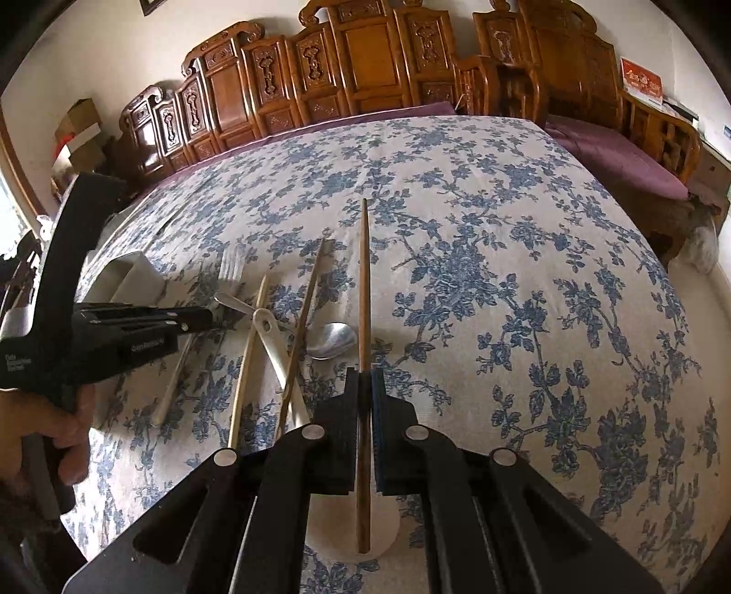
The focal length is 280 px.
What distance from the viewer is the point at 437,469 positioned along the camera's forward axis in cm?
6.4

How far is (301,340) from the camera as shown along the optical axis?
0.193 m

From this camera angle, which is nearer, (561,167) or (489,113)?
(561,167)

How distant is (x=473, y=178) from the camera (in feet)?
0.926

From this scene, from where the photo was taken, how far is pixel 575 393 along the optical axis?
127 millimetres

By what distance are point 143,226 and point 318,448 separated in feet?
2.180

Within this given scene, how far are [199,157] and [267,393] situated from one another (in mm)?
1591

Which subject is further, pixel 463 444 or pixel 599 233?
pixel 599 233

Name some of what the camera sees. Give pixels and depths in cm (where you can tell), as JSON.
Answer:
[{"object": "pale chopstick", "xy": [249, 352], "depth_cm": 19.4}, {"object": "dark chopstick", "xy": [363, 293]}, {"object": "white spoon", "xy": [274, 347], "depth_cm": 18.5}]

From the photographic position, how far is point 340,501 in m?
0.123

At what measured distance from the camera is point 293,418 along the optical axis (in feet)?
0.517

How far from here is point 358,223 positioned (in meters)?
0.264

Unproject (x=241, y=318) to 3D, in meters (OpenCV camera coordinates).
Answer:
(-0.101, 0.008, 0.218)

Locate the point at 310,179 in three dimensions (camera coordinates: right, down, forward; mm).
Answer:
(-74, -178, 355)

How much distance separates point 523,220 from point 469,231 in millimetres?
59

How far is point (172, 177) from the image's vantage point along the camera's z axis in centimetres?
119.9

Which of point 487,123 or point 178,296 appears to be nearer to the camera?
point 178,296

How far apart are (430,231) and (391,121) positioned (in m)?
0.397
